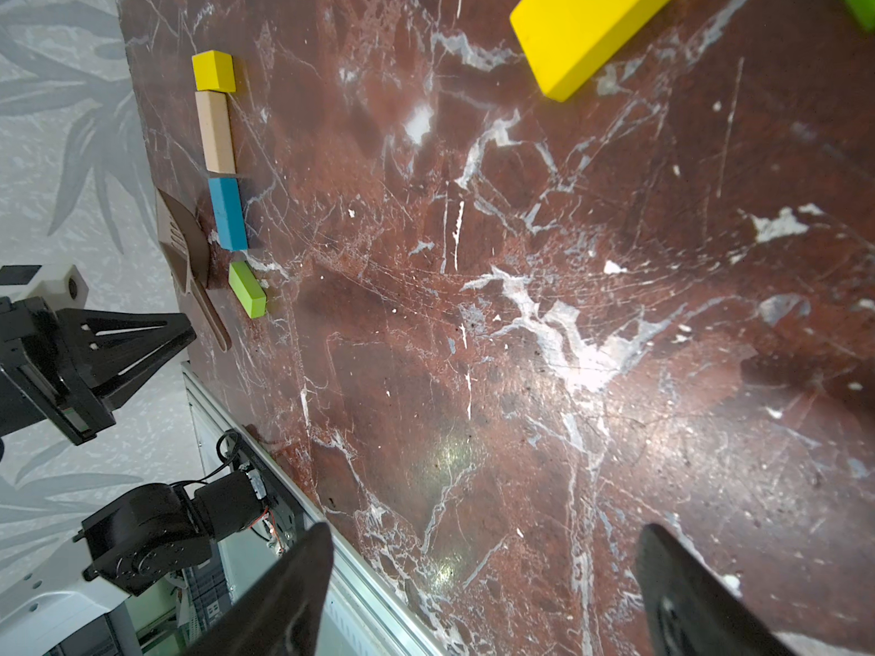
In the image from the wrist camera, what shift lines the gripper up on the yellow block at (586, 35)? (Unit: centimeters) Right 3.1 cm and up 11.1 cm.
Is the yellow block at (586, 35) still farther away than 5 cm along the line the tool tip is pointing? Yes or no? Yes.
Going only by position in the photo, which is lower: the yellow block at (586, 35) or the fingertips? The fingertips.
